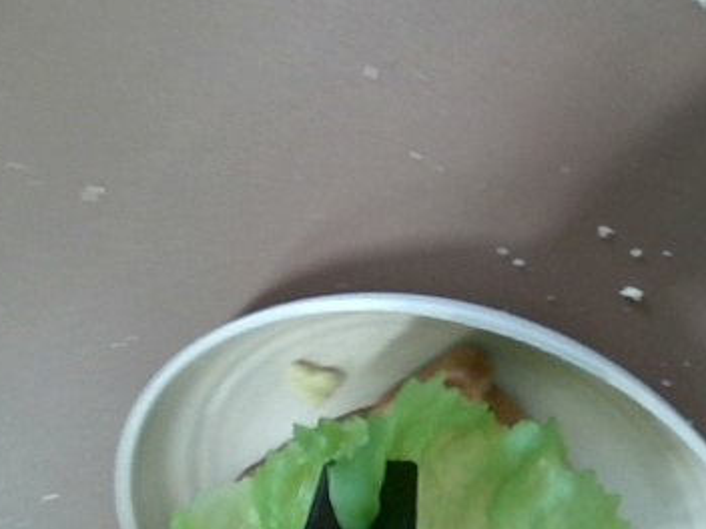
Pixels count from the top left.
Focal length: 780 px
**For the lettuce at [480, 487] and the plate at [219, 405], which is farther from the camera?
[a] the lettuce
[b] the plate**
b

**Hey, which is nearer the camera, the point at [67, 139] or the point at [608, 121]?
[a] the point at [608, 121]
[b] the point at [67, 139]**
a

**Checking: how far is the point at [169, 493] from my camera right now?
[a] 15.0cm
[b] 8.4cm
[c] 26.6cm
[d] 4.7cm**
c

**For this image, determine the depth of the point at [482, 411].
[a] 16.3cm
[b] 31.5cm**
a

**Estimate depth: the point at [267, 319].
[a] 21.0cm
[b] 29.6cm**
a

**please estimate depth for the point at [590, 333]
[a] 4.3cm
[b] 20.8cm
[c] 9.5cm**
b

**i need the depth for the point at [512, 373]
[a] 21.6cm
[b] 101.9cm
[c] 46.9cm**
a

